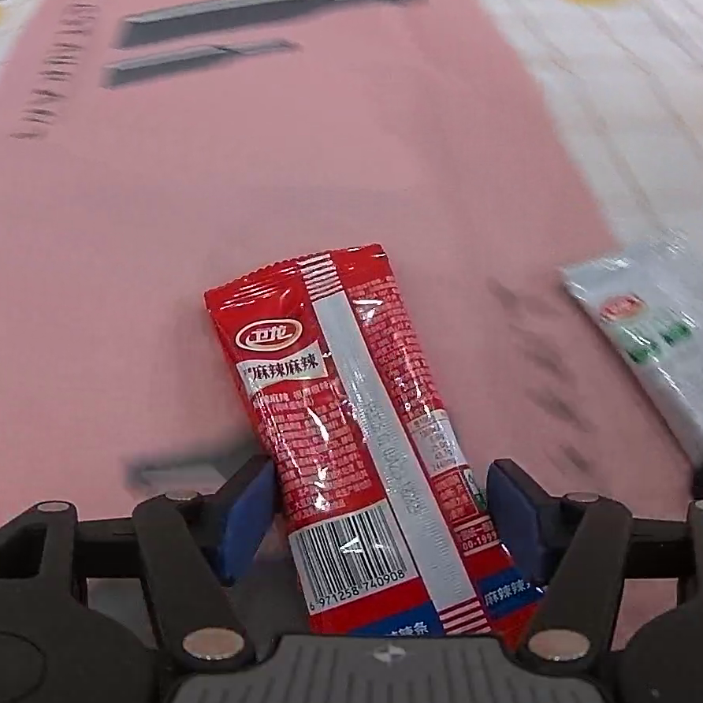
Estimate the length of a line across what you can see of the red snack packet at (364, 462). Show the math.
True size ~ 4.6 cm
Opposite edges: (282, 490), (453, 434)
Size in the image = sqrt((453 - 282)**2 + (490 - 434)**2) = 180 px
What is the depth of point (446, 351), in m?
0.19
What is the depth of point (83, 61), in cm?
26.8
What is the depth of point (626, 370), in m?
0.18
